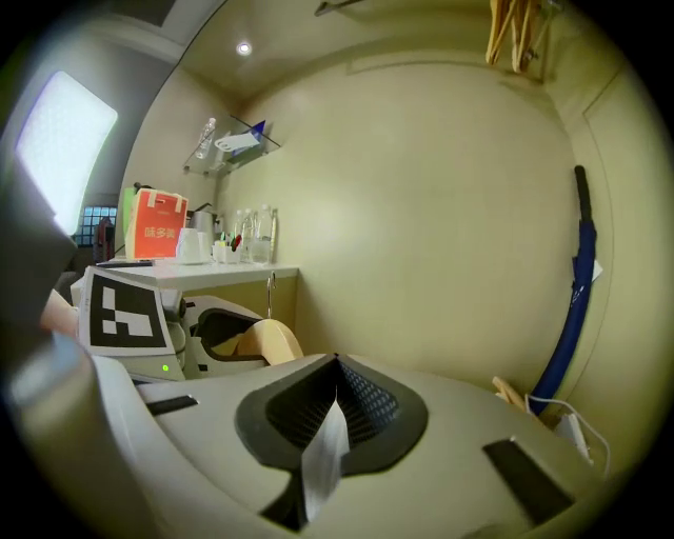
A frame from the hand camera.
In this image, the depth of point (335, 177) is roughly 464 millimetres.
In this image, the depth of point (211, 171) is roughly 702 millimetres.
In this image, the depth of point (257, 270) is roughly 405 millimetres.
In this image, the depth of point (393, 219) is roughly 399 millimetres.
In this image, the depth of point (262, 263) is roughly 542 millimetres.
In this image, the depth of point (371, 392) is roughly 69 millimetres.
